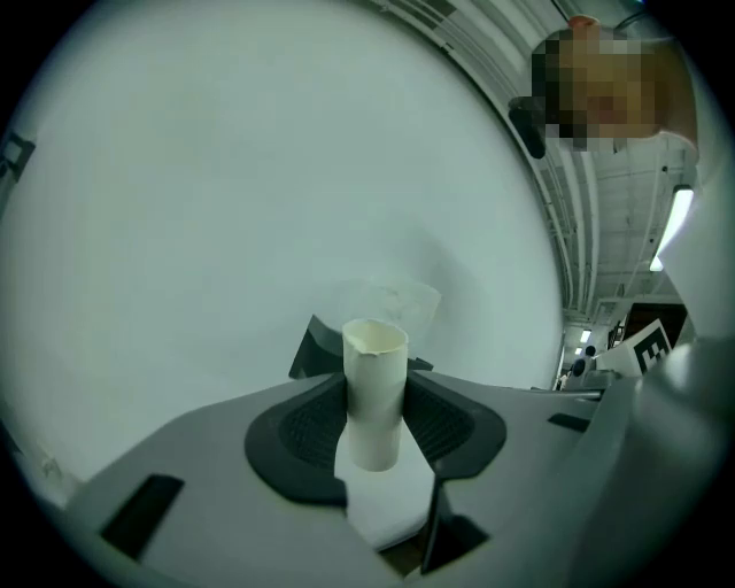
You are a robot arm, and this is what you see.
1. How far is the tube at 376,385 from me, looking through this camera?
8.2 cm
2. the depth at the holder at 308,350?
23.3 cm
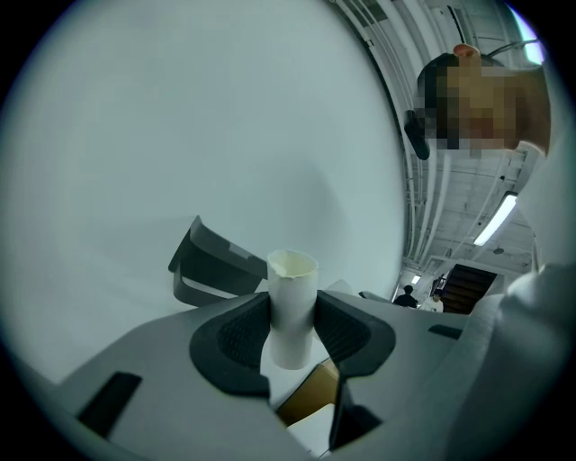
3. How far is pixel 174,271 from me, looking through this camera?
16.9 cm
4. the depth at the dark bracket at 214,266?
21.1 cm
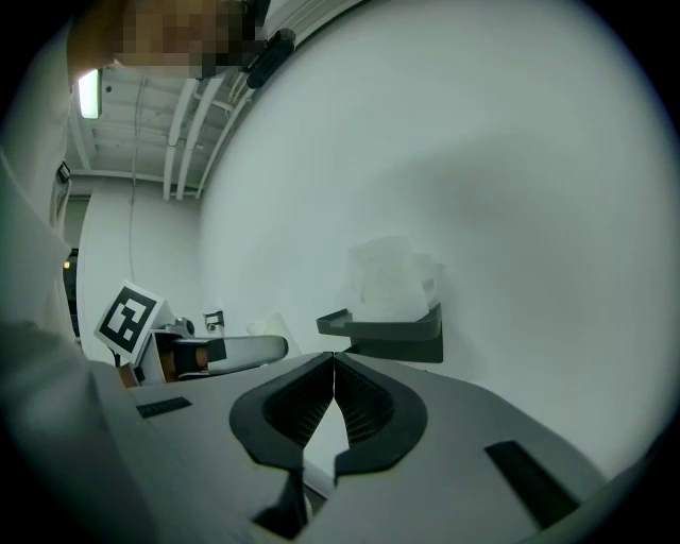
5. How far is the roll at 392,279 from me, looking through this camera?
18.1 cm
6. the depth at the holder at 388,333?
17.1 cm
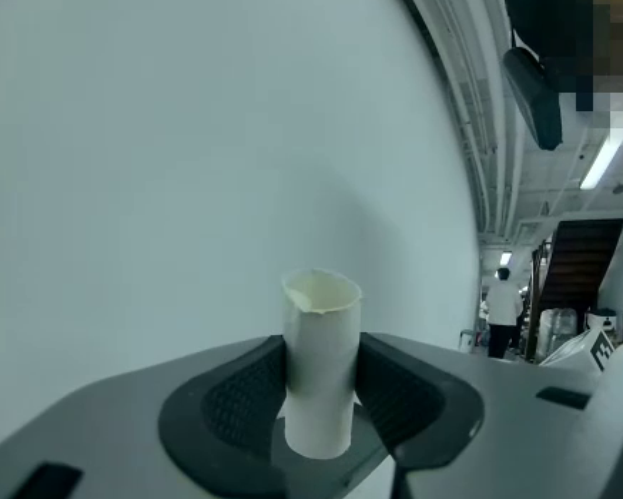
7. How far is the empty cardboard tube at 322,344 from me, looking through this camera?
8.8 cm
8. the depth at pixel 168,218?
12.3 cm
